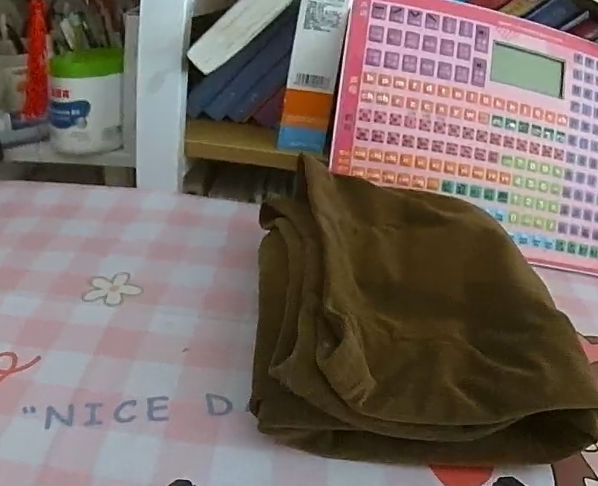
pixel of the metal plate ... Not in this picture
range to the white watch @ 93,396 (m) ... Not visible
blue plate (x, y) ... Not visible
